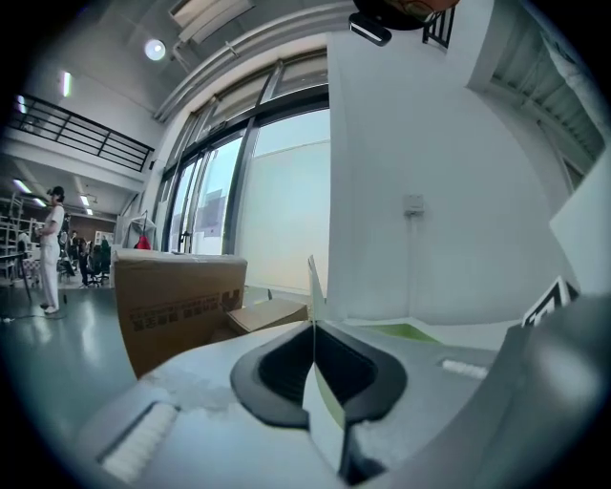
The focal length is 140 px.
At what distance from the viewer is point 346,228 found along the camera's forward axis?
1.946ft

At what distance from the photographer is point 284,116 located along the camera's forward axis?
1.206m

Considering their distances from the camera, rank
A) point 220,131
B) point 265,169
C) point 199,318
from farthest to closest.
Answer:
point 220,131 > point 265,169 > point 199,318

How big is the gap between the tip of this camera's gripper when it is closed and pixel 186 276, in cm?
42.8

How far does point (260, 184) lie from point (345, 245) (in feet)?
3.389

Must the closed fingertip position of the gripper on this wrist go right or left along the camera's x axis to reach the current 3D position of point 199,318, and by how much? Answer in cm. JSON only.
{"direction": "left", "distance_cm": 37.6}

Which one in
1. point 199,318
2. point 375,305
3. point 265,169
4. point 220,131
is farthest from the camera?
point 220,131

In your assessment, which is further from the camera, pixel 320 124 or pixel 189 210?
pixel 189 210

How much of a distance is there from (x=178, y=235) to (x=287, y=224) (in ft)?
5.311

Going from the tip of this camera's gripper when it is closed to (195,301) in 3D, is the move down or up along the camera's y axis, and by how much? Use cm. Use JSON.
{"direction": "down", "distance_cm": 11.2}

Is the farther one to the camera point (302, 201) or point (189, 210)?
point (189, 210)

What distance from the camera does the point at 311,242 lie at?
39.40 inches

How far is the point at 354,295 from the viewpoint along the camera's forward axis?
1.870 feet

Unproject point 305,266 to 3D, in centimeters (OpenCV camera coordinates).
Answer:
(-3.6, 12.9, 100.3)

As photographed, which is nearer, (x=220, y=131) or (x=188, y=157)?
(x=220, y=131)

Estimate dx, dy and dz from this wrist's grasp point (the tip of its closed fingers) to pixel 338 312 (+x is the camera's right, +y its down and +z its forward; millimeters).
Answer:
(111, 216, 458)

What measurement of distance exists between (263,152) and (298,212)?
2.695 ft

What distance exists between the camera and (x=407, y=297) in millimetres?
507

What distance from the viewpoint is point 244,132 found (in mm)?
1307

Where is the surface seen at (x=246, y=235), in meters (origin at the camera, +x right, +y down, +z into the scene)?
(-0.558, -0.117, 1.202)

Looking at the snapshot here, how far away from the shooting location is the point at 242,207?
124.0 centimetres

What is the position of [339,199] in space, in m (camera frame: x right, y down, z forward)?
(0.130, -0.220, 0.611)

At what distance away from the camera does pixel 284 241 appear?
1074 mm

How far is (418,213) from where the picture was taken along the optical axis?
1.712ft

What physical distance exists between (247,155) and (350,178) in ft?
4.027

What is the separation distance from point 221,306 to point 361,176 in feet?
2.657

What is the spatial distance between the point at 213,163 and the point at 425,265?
227.9 cm
